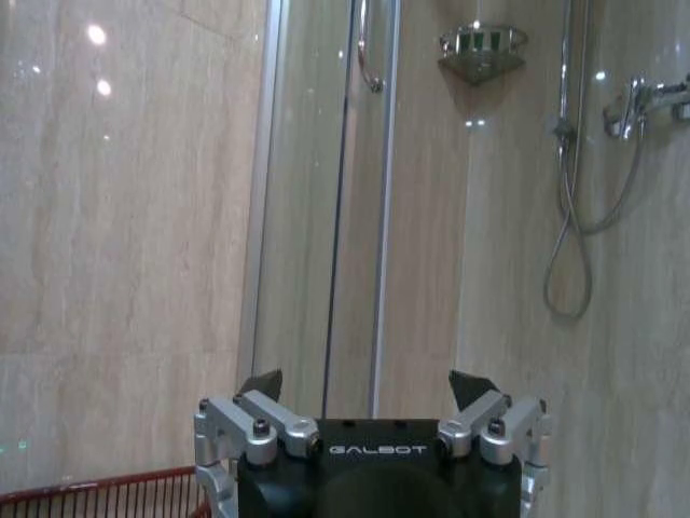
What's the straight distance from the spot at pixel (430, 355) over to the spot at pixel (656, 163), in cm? 78.4 cm.
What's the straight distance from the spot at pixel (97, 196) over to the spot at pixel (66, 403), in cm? 33.0 cm.
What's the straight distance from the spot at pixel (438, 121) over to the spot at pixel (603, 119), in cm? 51.7 cm.
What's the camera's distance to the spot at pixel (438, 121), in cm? 134.2 cm.
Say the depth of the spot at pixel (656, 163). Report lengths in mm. 943 mm.
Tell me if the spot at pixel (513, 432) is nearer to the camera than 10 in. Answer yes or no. Yes.
